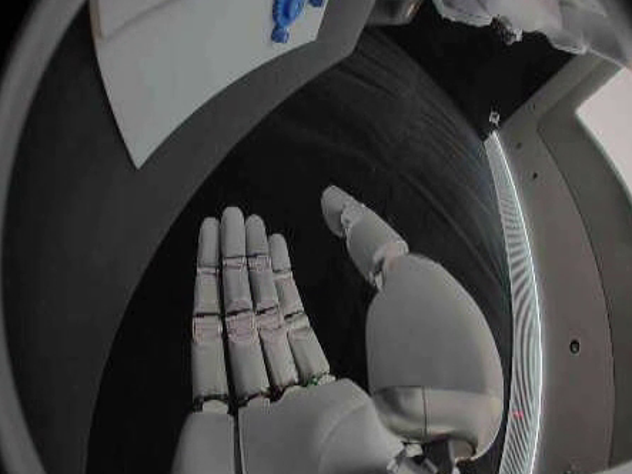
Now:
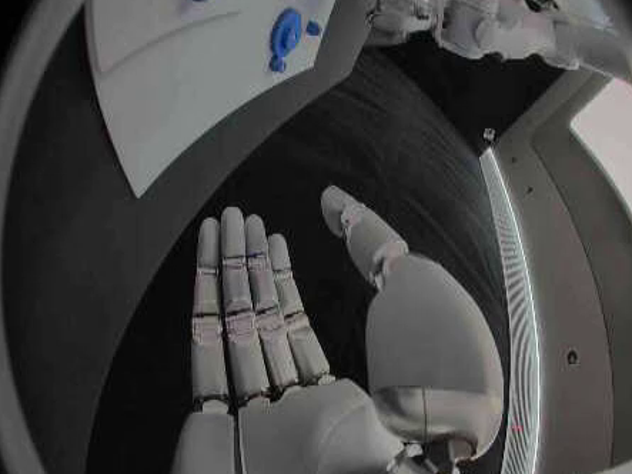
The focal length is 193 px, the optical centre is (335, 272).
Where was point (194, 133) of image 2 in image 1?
[194, 102]
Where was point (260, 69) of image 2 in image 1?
[261, 40]
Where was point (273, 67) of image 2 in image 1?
[275, 38]
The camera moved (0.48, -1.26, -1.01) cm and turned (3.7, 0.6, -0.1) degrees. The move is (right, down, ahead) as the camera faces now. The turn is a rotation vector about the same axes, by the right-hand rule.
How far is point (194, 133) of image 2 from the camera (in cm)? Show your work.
Match in image 1: (194, 102)
Lens distortion: too large to triangulate
Depth ≈ 16.2 cm
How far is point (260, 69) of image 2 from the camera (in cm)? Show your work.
Match in image 1: (261, 40)
Lens distortion: too large to triangulate
Depth ≈ 19.9 cm
